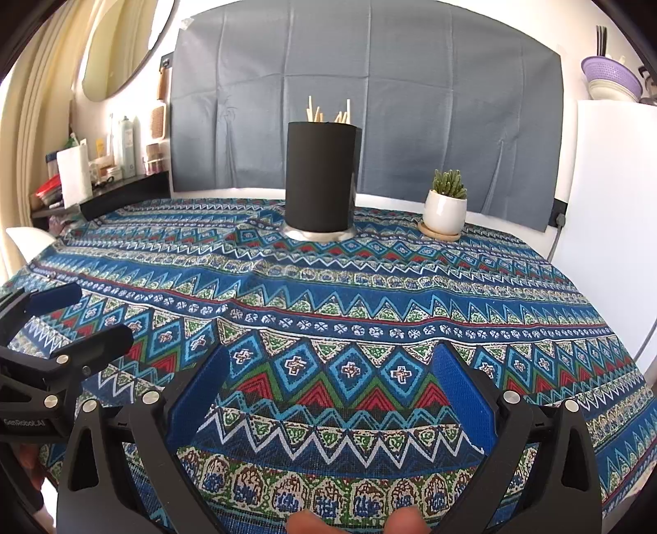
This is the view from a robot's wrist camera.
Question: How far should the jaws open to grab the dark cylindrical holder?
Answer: About 9.9 cm

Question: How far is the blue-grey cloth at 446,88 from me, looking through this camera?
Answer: About 44.6 cm

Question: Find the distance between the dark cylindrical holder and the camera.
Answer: About 29.8 cm

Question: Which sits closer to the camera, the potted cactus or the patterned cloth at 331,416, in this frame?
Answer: The patterned cloth

